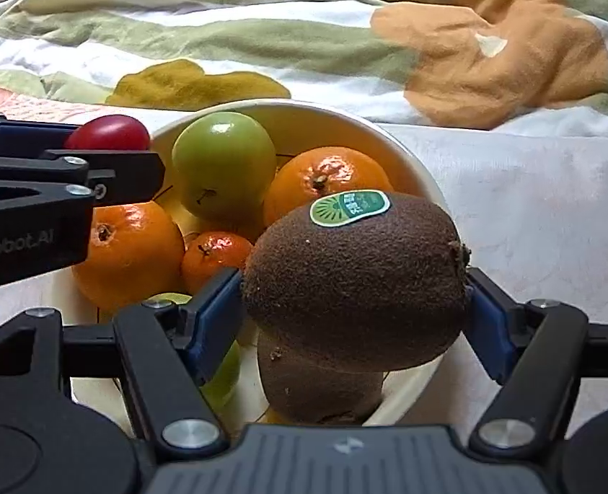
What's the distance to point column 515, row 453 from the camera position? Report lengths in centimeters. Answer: approx. 5.8 cm
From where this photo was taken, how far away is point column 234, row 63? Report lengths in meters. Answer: approx. 0.619 m
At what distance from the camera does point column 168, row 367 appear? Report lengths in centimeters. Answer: approx. 8.0 cm
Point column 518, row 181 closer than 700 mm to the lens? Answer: yes
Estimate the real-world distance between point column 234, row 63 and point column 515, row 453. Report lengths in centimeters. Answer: approx. 62.2 cm
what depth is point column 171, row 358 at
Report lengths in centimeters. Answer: approx. 8.2 cm
